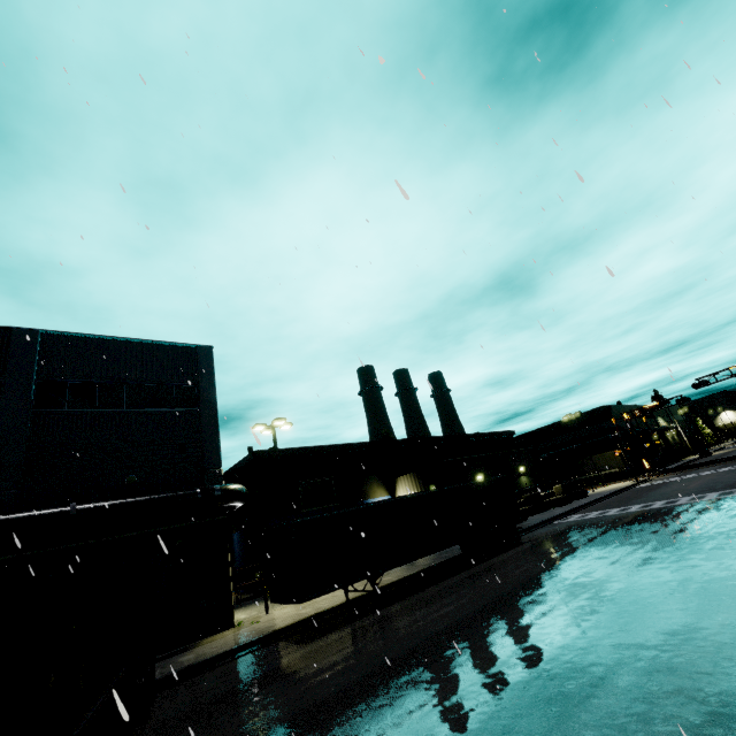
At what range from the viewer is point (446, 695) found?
703 cm

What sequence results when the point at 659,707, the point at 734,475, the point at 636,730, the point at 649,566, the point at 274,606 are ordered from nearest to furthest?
the point at 636,730 → the point at 659,707 → the point at 649,566 → the point at 274,606 → the point at 734,475

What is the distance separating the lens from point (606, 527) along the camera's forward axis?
20406mm

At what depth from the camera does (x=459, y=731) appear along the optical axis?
5.83 m

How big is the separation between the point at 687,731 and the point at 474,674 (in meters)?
3.82

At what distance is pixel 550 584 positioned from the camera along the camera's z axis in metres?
12.4

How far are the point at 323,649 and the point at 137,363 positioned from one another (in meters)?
16.6

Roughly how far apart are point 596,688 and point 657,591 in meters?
5.05

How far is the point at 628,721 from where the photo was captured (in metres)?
5.12

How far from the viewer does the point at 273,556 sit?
588 inches

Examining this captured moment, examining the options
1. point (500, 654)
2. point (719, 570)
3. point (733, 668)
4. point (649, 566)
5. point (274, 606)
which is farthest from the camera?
point (274, 606)

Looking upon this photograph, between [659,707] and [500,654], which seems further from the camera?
[500,654]

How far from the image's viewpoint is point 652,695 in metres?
5.55

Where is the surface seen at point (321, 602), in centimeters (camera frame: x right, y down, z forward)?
(-228, 1147, 1803)

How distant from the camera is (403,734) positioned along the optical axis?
6145mm

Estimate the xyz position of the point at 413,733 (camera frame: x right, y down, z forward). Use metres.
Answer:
(0.75, 6.05, 6.10)

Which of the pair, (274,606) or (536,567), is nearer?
(536,567)

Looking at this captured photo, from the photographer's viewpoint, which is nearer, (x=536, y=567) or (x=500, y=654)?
(x=500, y=654)

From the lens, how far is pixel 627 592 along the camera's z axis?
32.6 feet

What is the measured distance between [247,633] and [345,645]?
6.25 metres

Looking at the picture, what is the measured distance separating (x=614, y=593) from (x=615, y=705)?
18.3ft

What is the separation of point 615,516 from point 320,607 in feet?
62.3

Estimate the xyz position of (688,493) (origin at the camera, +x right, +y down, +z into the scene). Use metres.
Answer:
(21.95, 8.63, 25.22)
